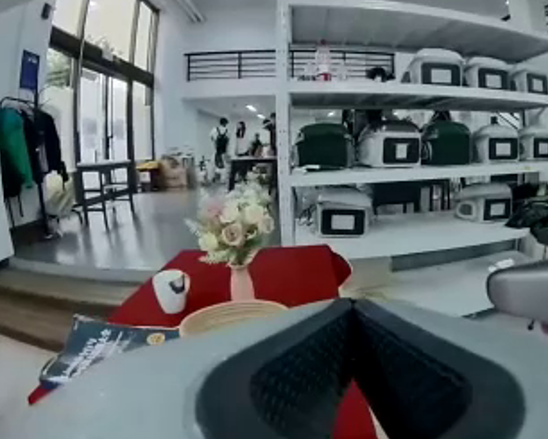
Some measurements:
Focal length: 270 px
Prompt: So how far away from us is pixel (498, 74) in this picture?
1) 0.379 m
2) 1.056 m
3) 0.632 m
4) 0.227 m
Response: 2) 1.056 m

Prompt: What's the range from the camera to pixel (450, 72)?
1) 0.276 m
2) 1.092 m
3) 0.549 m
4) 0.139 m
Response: 2) 1.092 m

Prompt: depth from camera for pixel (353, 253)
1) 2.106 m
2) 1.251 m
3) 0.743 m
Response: 2) 1.251 m

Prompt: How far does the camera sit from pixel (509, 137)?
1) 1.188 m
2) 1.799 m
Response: 1) 1.188 m

